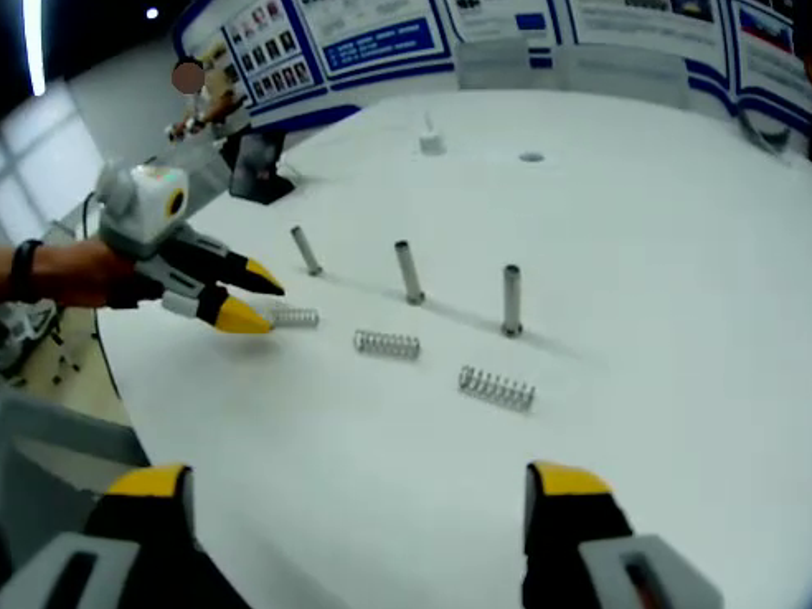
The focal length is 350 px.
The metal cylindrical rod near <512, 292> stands 2.2 inches high.
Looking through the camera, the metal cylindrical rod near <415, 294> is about 11.4 inches away.
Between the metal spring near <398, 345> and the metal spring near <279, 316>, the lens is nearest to the metal spring near <398, 345>.
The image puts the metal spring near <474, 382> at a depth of 8.6 inches.
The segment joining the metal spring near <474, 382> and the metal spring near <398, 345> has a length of 2.6 inches.
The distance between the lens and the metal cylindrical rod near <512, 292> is 8.4 inches.
